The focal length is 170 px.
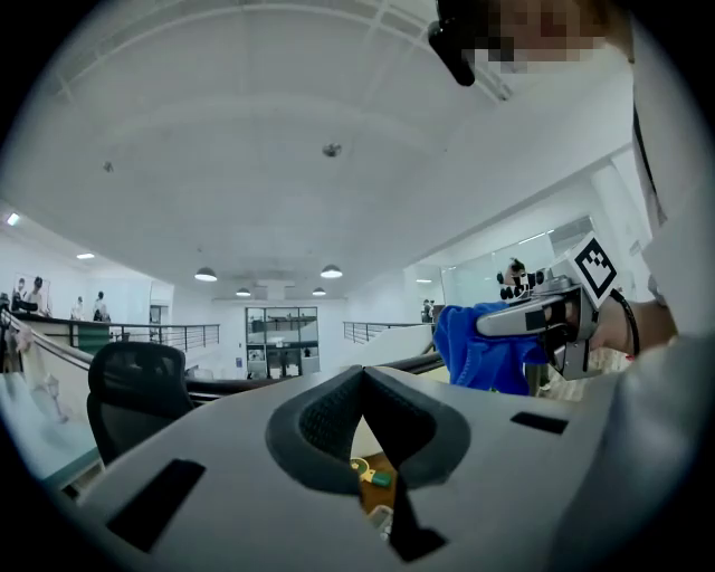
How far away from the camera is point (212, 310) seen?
4.96m

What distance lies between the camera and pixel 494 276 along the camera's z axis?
11.046 feet

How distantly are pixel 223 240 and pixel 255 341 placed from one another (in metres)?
4.27

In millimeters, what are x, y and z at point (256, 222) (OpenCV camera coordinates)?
(-2225, -1316, 3181)

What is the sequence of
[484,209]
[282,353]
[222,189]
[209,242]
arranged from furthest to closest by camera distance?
[282,353]
[209,242]
[222,189]
[484,209]

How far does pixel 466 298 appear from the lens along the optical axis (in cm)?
397.5

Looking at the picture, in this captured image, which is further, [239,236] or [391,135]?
[239,236]

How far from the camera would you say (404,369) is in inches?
23.51

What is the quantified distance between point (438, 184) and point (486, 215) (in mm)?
1089

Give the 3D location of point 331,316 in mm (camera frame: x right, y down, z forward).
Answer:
(-1172, 1352, 6777)

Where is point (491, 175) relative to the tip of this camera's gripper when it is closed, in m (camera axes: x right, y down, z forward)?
(1.699, -1.462, 1.528)

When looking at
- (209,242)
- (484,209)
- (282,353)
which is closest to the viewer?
(484,209)

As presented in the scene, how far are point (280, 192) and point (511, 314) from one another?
3380mm

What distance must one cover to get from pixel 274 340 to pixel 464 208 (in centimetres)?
721.8

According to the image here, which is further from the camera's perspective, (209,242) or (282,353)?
(282,353)

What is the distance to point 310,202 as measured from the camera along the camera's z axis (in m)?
2.93

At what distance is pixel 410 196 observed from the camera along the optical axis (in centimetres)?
289.6

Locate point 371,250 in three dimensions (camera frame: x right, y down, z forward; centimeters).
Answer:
(30.7, -87.5, 438.1)

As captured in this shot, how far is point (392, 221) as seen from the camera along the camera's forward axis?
11.413 feet

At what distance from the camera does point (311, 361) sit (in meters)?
6.25

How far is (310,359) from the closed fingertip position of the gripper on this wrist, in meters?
7.12

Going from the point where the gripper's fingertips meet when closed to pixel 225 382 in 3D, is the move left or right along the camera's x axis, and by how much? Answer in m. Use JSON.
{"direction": "left", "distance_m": 0.447}

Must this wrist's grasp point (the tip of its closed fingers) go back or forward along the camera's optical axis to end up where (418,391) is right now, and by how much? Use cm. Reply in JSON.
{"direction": "back", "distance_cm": 3.9}

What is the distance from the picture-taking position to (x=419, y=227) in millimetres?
2875

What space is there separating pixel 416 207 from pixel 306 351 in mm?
6237

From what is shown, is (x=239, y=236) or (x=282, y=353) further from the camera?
(x=282, y=353)

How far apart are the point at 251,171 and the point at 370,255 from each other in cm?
328.7
